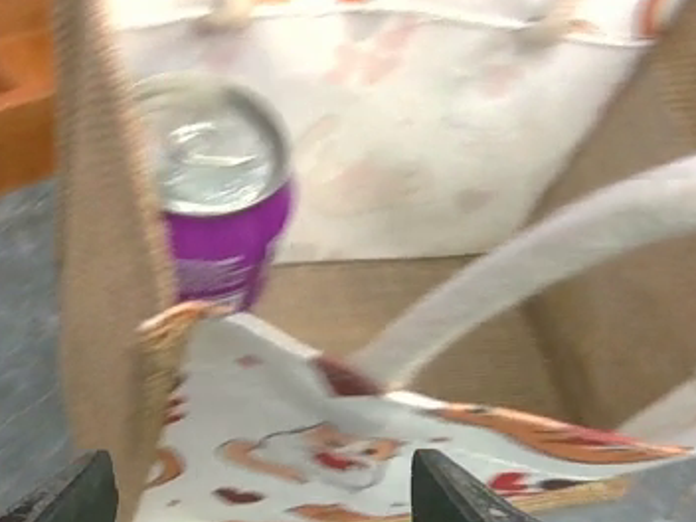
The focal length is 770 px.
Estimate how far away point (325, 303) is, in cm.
34.1
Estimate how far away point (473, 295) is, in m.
0.123
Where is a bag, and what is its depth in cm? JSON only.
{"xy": [463, 82], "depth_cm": 28.3}
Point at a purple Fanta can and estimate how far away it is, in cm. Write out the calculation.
Position in the image: (216, 141)
Edges: (203, 76), (252, 304)
Span in the image = sqrt((252 - 203)^2 + (304 - 76)^2) = 233 px
Physical span ≈ 7.0 cm
Distance from the camera = focal length * physical span / span in the image = 770 * 7.0 / 233 = 23.1 cm
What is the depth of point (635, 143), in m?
0.273
